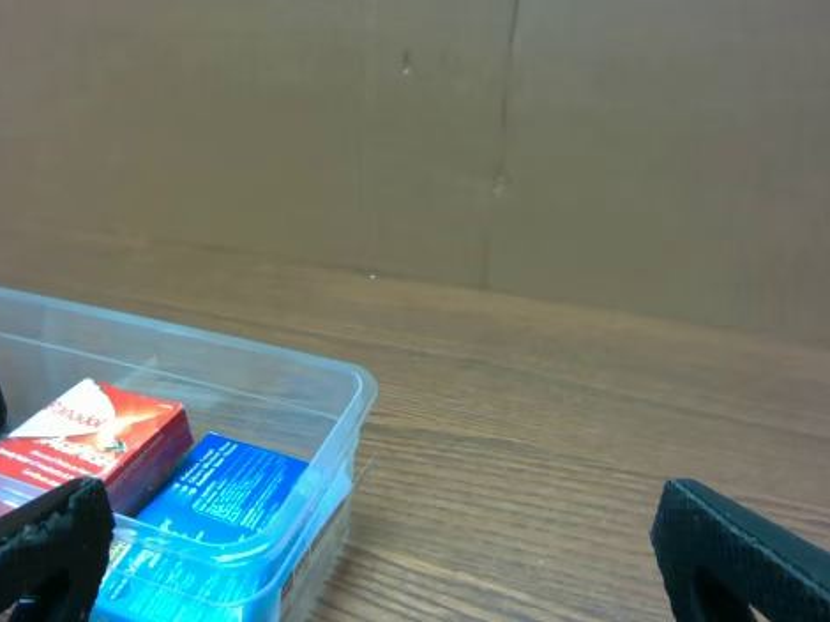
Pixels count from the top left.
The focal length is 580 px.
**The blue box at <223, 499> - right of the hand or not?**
No

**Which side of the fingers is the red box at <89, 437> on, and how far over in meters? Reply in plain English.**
Roughly 0.141 m left for the red box at <89, 437>.

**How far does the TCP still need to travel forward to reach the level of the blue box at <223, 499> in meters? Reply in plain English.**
0.156 m more.

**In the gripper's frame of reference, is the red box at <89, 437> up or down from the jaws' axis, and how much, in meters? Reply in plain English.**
For the arm to point straight at the red box at <89, 437>, its up/down shift in the gripper frame is 0.106 m down.

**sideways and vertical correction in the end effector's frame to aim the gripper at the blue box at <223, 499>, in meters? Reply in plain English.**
Aligning the claw with the blue box at <223, 499> in the end effector's frame takes 0.080 m left and 0.146 m down.

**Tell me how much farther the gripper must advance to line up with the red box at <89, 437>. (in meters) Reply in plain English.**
0.155 m along the approach axis.

